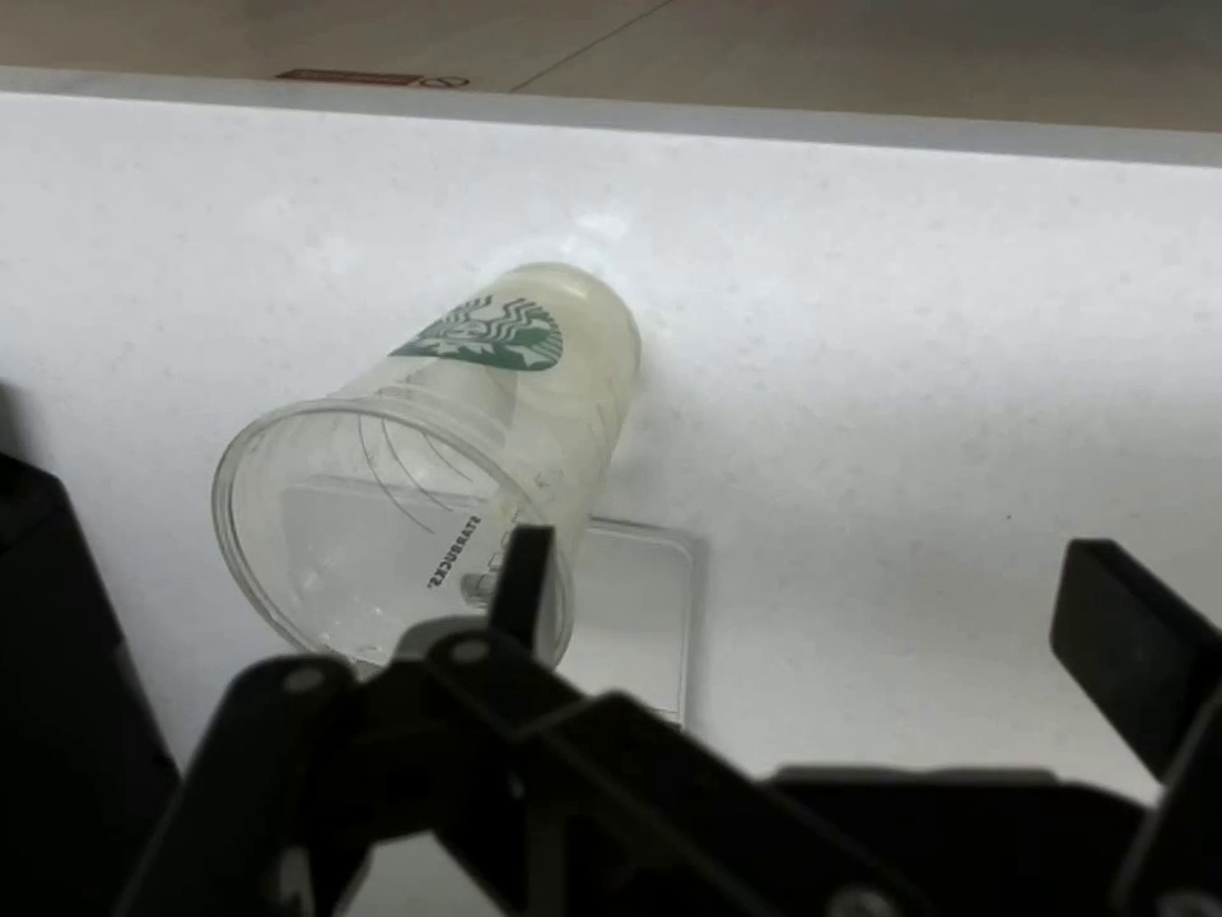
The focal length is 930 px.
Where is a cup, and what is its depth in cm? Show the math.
Position in the image: (379, 482)
Edge pixels: (268, 414), (593, 497)
Size in pixels = √((593 - 268)² + (497 - 414)²) = 335 px
Actual size ≈ 9.3 cm
Distance from the camera = focal length · actual size / size in pixels = 930 · 9.3 / 335 = 25.8 cm
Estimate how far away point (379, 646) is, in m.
0.29
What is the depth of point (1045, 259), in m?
0.29
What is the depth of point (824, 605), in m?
0.38
